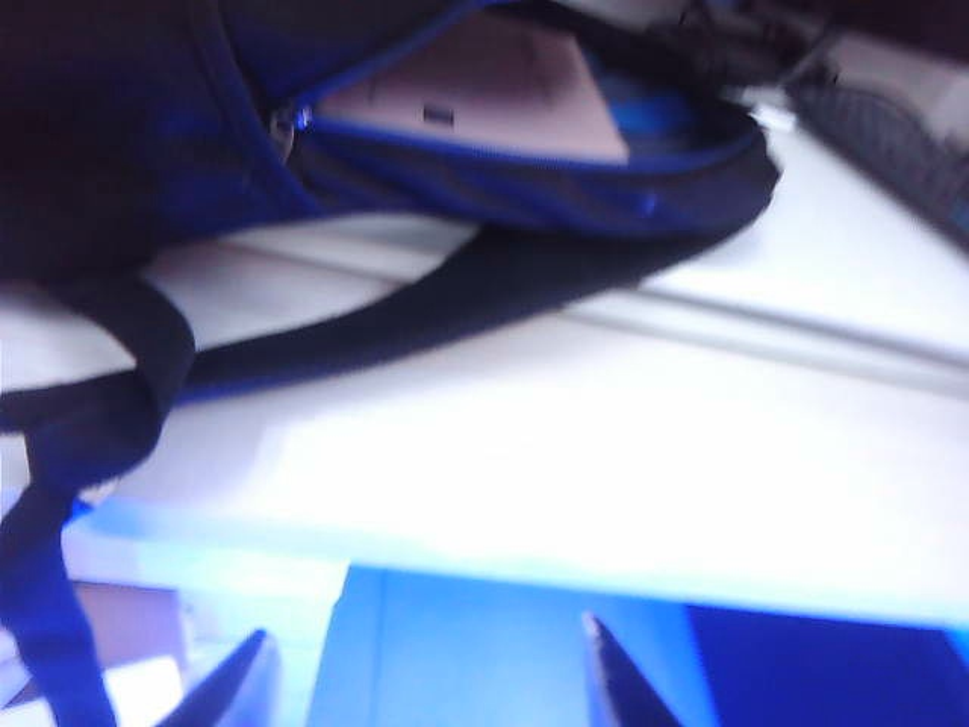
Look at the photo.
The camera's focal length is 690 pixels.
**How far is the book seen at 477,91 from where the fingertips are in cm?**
33.0 cm

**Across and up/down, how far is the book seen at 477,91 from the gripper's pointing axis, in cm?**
left: 0.5 cm, up: 2.9 cm

